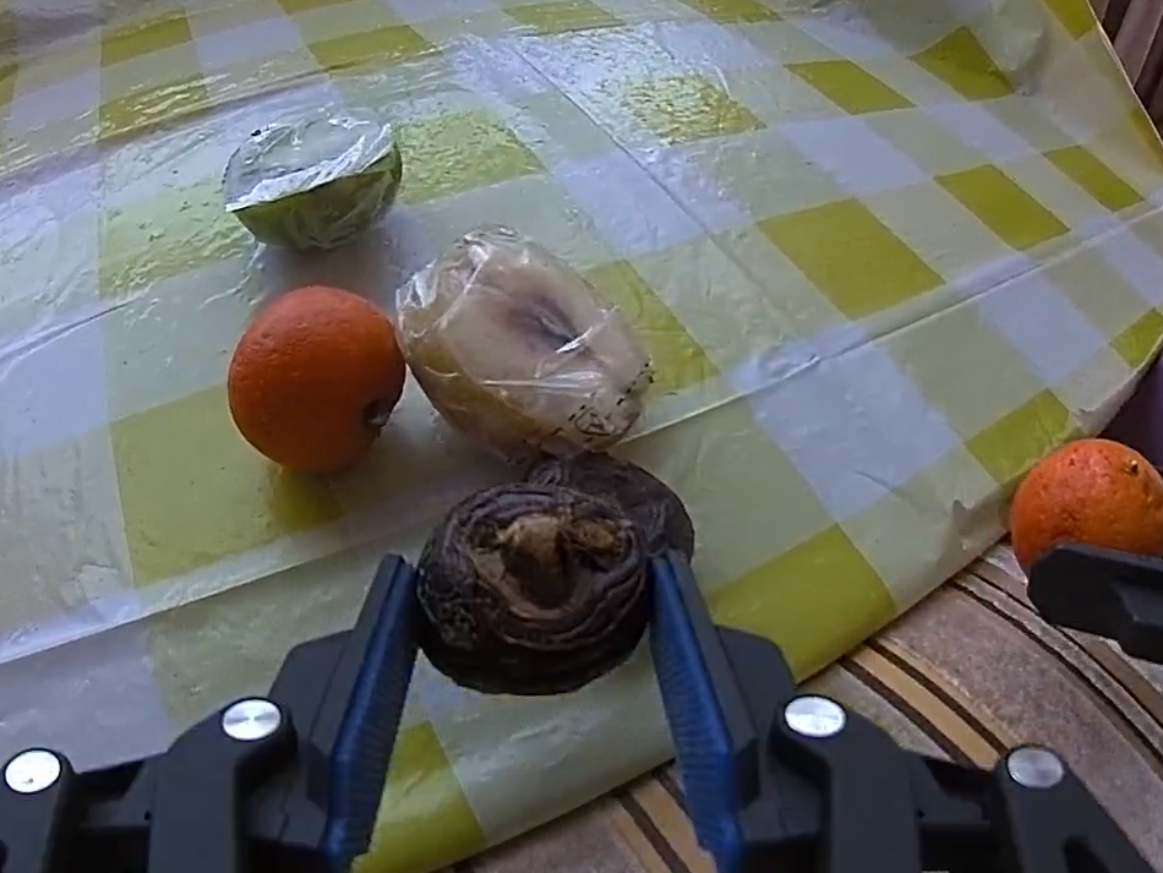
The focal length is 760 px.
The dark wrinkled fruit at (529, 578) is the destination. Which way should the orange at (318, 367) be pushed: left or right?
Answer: right
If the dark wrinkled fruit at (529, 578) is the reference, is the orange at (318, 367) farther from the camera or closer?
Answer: farther
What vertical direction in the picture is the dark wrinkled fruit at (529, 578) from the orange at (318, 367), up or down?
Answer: down
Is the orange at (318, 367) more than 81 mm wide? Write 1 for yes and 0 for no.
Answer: 0
